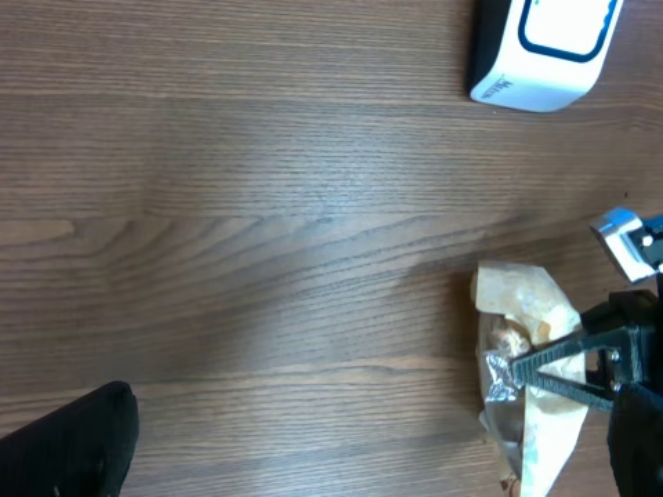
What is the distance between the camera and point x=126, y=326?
approx. 0.344 metres
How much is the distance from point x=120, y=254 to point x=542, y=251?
approx. 0.351 metres
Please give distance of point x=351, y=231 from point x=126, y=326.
approx. 0.185 metres
